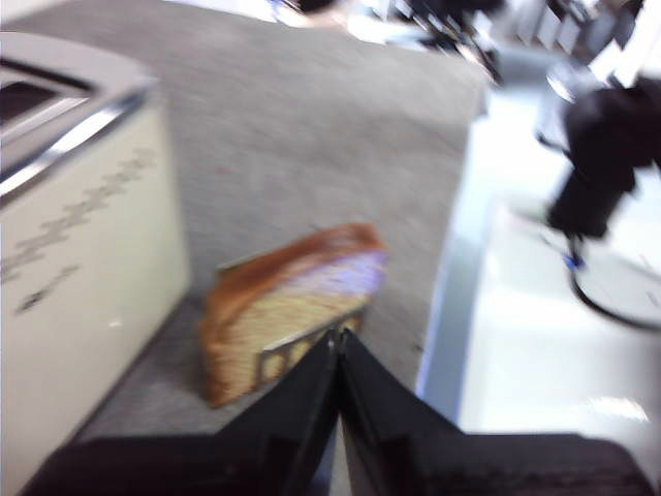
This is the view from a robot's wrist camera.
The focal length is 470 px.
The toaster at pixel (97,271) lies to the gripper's left.
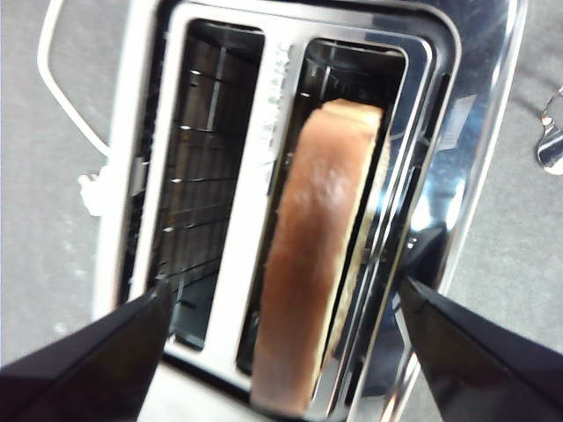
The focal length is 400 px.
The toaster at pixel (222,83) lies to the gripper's left.
